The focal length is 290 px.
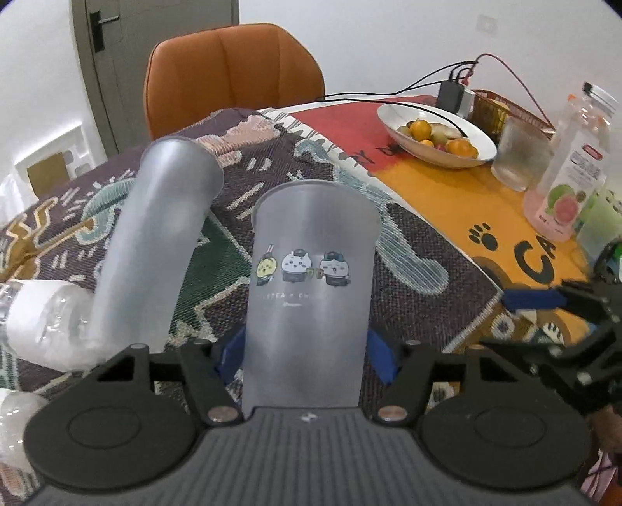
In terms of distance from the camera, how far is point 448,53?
1.802 ft

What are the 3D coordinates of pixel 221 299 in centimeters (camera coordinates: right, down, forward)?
(-6.4, 2.9, 20.9)

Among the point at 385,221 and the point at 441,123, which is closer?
the point at 385,221

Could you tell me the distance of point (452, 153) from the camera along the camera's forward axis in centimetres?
35.3

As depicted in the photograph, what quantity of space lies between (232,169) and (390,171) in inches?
7.75

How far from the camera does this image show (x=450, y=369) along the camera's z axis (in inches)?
3.25

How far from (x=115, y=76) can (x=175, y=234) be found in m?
1.460

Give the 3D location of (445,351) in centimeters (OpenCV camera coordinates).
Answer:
(9.9, 6.6, 18.5)

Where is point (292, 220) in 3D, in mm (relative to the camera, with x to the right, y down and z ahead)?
(-7, -19, 139)

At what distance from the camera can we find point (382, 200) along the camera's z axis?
0.260 m

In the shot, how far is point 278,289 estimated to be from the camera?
0.418 feet

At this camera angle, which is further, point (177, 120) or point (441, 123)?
point (177, 120)

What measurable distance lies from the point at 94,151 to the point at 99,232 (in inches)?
54.45

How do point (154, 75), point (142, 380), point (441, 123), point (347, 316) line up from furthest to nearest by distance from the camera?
1. point (154, 75)
2. point (441, 123)
3. point (347, 316)
4. point (142, 380)

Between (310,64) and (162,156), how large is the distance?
0.607 meters

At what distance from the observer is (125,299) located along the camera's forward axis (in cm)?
14.6

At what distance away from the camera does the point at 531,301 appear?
182 millimetres

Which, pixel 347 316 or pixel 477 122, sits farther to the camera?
pixel 477 122

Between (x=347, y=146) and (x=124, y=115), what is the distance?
1.398 metres

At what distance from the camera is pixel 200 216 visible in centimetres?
21.8

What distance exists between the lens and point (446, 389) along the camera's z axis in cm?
16.2

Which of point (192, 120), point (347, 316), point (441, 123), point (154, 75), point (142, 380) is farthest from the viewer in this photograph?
point (192, 120)

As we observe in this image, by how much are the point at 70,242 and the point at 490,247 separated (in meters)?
0.462
